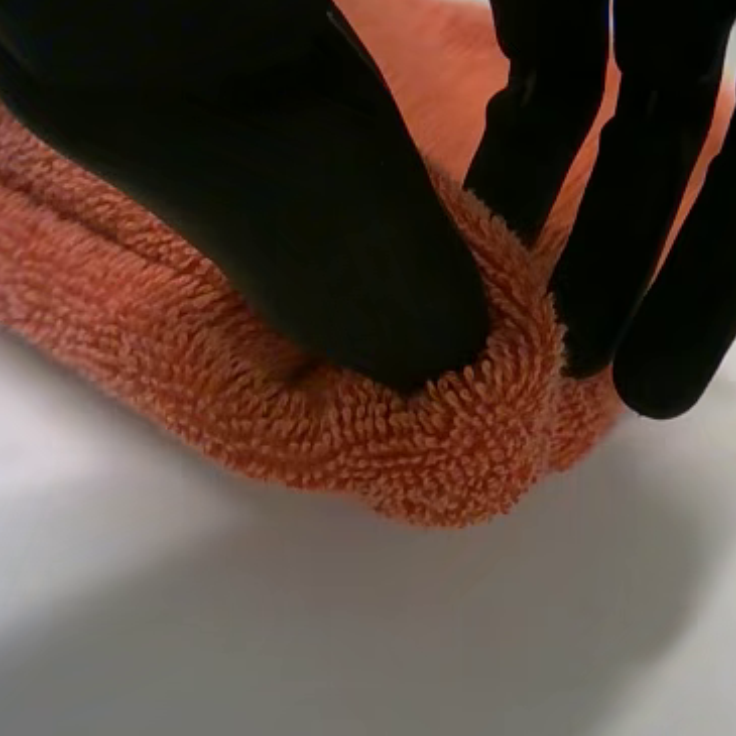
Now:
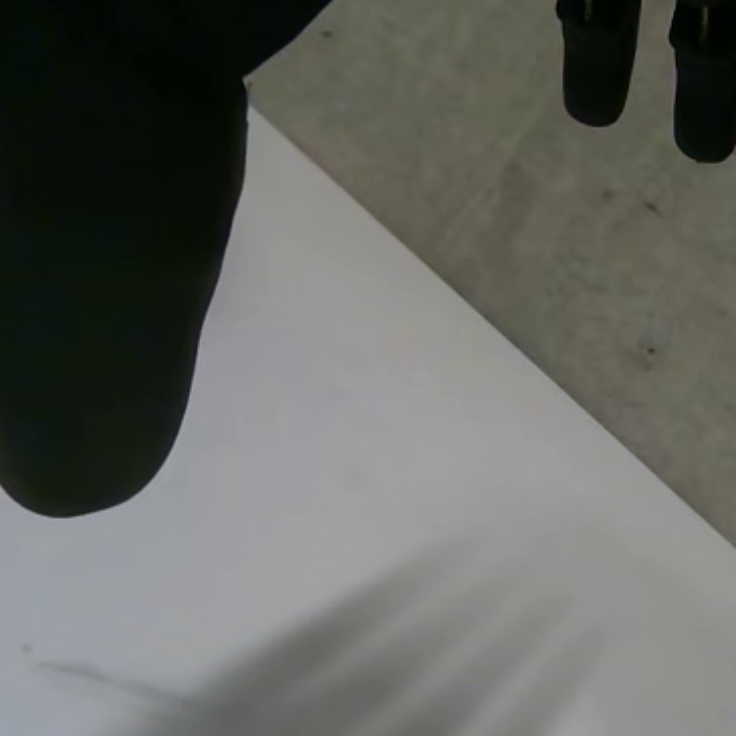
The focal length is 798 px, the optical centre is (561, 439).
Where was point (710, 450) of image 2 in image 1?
out of view
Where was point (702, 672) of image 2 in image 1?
out of view
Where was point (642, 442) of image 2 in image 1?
out of view
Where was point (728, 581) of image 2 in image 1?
out of view
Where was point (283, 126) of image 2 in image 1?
out of view
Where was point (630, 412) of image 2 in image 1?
out of view
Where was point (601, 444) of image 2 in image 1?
out of view
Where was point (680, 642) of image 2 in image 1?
out of view
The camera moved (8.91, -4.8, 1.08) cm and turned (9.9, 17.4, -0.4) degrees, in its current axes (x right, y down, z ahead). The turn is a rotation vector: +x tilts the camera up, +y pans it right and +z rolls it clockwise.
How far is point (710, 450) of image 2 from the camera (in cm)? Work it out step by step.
Same point in image 1: out of view, so can't triangulate
Depth ~ 67.1 cm
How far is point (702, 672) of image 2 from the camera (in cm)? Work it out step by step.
Same point in image 1: out of view, so can't triangulate
Depth ~ 45.3 cm
